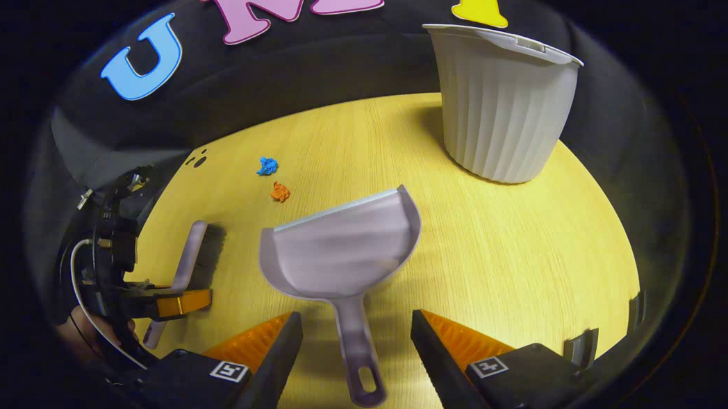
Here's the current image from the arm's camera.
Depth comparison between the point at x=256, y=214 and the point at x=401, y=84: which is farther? The point at x=401, y=84
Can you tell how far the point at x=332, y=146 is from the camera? 0.436 meters
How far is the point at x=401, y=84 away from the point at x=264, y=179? 0.465 meters
